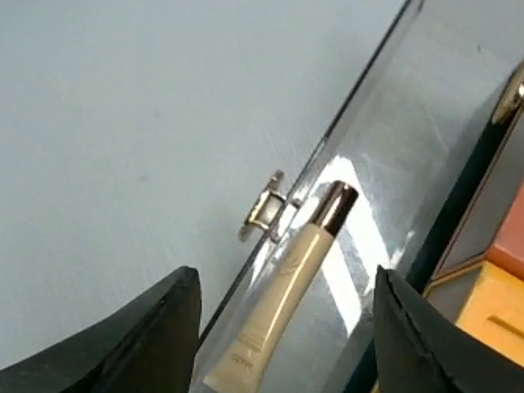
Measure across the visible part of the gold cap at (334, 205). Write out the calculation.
Physical span ≈ 2.6 cm
Opposite edges: (323, 227), (346, 184)
Span in the image = √((346 − 323)² + (227 − 184)²) = 49 px
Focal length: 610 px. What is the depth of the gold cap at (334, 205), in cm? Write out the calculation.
Depth = focal length × physical span / span in the image = 610 × 2.6 / 49 = 32.4 cm
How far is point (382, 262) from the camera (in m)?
0.424
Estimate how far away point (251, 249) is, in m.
0.418
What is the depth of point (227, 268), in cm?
41.5
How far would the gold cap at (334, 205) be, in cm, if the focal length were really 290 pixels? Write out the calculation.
Depth = focal length × physical span / span in the image = 290 × 2.6 / 49 = 15.4 cm
